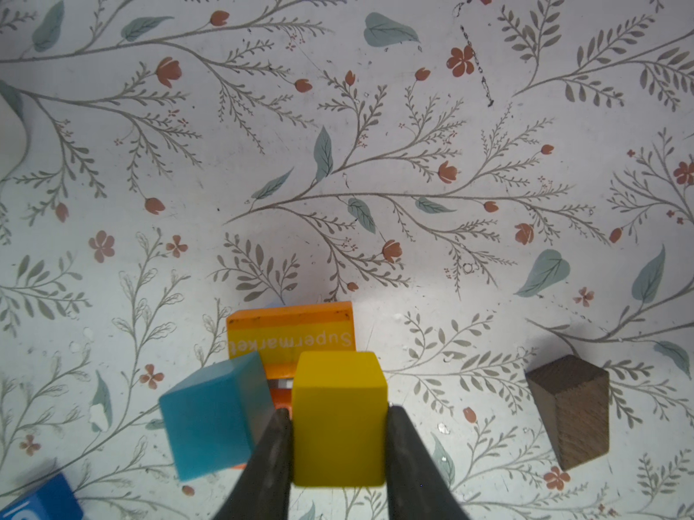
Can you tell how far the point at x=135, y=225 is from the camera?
17.3cm
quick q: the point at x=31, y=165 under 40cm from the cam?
Yes
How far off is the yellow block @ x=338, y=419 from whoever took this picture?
8.9cm
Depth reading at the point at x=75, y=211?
17.3cm
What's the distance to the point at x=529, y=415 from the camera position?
17.6cm
